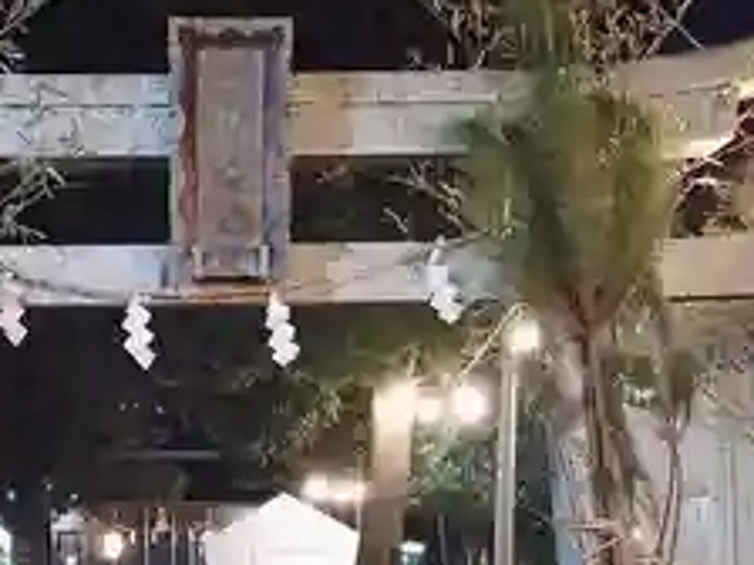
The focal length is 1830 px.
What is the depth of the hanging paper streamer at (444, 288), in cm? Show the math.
Opposite edges: (431, 247), (457, 322)
Actual size ~ 32.3 cm
Size in pixels = sqrt((457 - 431)**2 + (322 - 247)**2) = 79 px
Distance = focal length * actual size / size in pixels = 1830 * 32.3 / 79 = 748.2 cm
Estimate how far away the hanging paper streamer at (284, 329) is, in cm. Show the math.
Opposite edges: (273, 291), (287, 367)
Actual size ~ 32.1 cm
Size in pixels = sqrt((287 - 273)**2 + (367 - 291)**2) = 77 px
Distance = focal length * actual size / size in pixels = 1830 * 32.1 / 77 = 762.9 cm
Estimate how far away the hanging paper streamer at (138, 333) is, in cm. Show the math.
Opposite edges: (135, 296), (143, 370)
Actual size ~ 31.2 cm
Size in pixels = sqrt((143 - 135)**2 + (370 - 296)**2) = 74 px
Distance = focal length * actual size / size in pixels = 1830 * 31.2 / 74 = 771.6 cm
